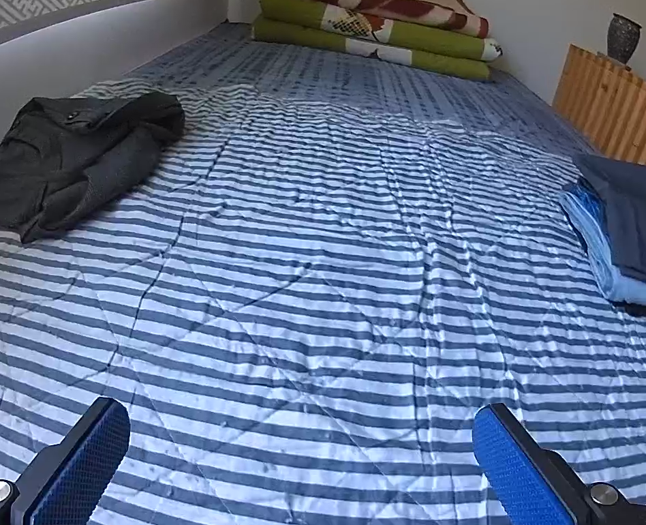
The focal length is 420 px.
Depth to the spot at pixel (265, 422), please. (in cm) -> 32.0
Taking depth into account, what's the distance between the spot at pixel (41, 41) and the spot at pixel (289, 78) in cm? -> 66.8
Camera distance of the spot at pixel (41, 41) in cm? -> 64.5
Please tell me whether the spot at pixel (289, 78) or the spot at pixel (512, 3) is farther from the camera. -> spot at pixel (512, 3)
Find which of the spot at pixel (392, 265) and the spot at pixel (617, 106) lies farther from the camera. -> spot at pixel (617, 106)
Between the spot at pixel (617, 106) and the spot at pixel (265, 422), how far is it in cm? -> 161.9
